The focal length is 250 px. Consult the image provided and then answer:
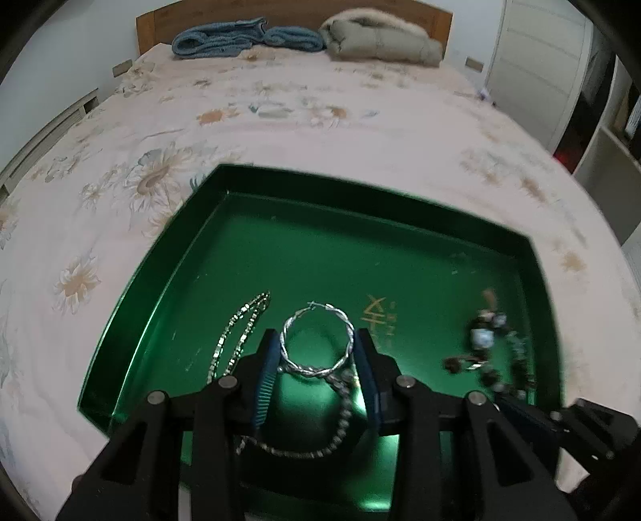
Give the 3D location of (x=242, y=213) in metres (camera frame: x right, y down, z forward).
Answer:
(-0.064, -0.048, 0.201)

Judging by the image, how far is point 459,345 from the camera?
143 millimetres

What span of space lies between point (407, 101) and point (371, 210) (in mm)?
435

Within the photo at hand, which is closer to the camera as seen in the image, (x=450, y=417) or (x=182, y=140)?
(x=450, y=417)

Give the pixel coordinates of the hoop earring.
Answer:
(316,340)

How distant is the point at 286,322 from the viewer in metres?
0.144

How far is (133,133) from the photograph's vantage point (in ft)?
1.109

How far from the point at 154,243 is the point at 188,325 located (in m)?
0.060

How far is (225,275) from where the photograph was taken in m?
0.166

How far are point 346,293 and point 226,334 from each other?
3.23 inches

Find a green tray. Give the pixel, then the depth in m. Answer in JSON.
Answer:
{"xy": [400, 208], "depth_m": 0.190}

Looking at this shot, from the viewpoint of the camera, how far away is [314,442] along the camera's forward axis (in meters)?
0.108

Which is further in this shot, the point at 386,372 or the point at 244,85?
the point at 244,85

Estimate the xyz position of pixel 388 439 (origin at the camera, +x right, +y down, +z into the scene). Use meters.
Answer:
(0.039, 0.094, 0.110)

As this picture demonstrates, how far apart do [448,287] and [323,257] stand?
10.0cm

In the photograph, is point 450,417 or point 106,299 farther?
point 106,299

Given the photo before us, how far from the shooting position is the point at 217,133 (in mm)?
294

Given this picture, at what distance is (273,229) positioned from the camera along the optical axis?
0.192 metres

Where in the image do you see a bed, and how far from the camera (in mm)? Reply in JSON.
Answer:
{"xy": [361, 131], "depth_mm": 304}

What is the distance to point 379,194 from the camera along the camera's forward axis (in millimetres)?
186

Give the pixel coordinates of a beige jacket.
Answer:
(380, 40)
